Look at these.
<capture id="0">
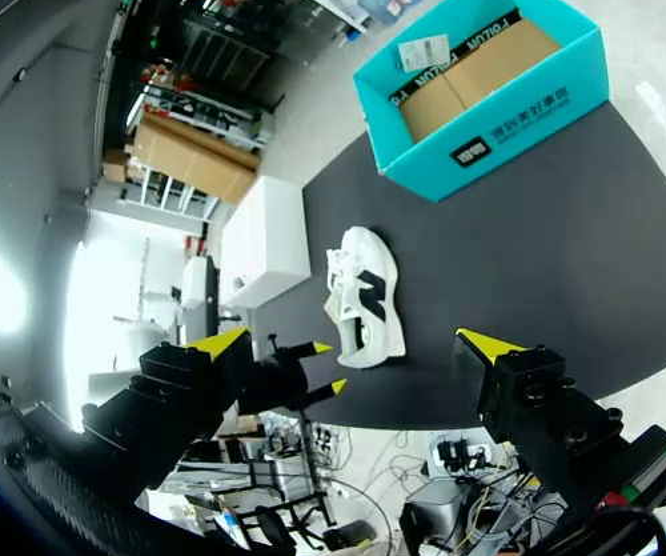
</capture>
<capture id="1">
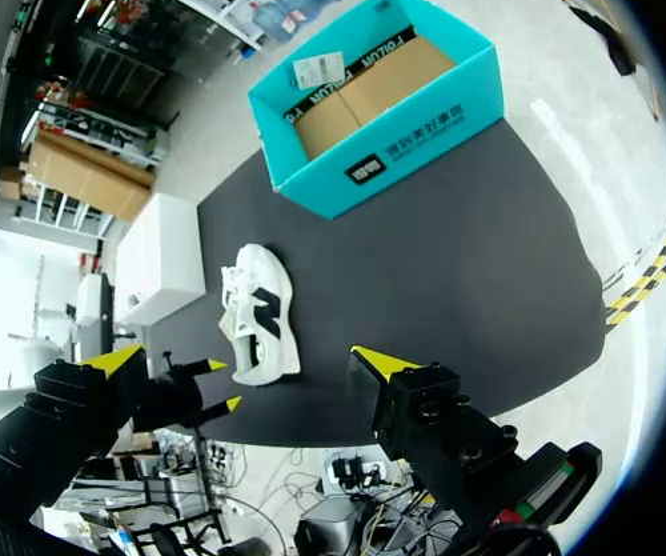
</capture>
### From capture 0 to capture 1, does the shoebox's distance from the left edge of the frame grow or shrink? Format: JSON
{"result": "shrink"}

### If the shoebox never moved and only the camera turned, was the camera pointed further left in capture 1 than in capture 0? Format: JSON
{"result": "no"}

